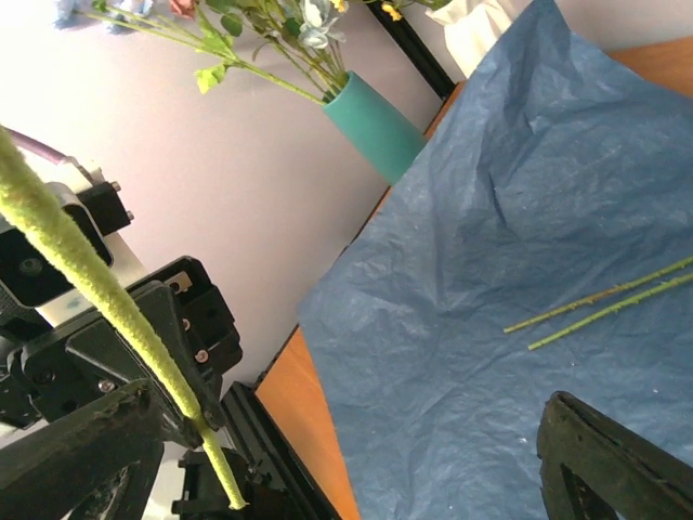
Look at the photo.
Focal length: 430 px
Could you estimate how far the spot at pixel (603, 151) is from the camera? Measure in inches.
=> The depth is 17.4 in.
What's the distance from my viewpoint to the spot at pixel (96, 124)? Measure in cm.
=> Roughly 60.6 cm from the viewpoint.
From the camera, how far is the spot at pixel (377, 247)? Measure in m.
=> Looks like 0.606 m.
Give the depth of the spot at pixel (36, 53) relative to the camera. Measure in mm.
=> 554 mm, roughly.
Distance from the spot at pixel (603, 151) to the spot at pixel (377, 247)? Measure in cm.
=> That's roughly 29.6 cm.
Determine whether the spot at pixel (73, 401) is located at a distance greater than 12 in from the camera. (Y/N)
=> N
